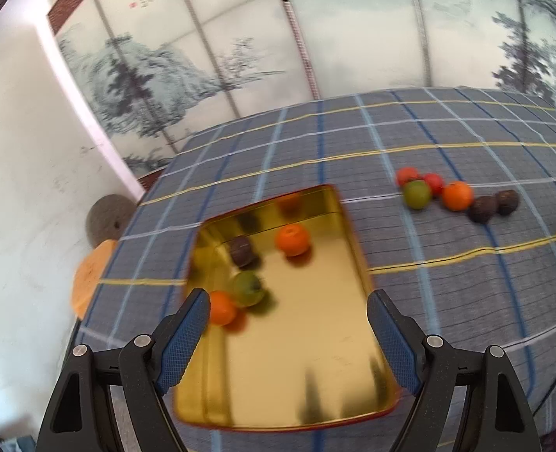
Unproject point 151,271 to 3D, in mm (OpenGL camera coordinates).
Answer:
(-206, -74, -347)

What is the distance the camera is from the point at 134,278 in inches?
13.85

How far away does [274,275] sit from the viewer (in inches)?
10.61

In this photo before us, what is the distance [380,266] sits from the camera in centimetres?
23.3

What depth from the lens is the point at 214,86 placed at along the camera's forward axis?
42.61 inches

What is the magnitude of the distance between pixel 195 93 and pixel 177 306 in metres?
1.22

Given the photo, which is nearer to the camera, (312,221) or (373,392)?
(373,392)

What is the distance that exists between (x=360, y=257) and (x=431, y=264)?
0.279 feet

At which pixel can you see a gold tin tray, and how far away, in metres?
[325, 353], 0.193 metres

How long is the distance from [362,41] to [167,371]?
3.413 ft

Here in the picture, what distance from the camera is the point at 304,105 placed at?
0.61m

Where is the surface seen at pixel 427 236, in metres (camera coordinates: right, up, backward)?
(0.168, -0.012, -0.233)

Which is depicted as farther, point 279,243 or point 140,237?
point 140,237

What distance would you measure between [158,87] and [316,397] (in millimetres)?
1490

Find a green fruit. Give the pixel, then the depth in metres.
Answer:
[248,288], 0.234 metres

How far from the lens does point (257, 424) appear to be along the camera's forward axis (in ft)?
0.53

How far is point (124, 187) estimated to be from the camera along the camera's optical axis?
1.60 m

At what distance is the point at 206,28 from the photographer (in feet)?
2.71

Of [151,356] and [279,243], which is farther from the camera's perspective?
[279,243]
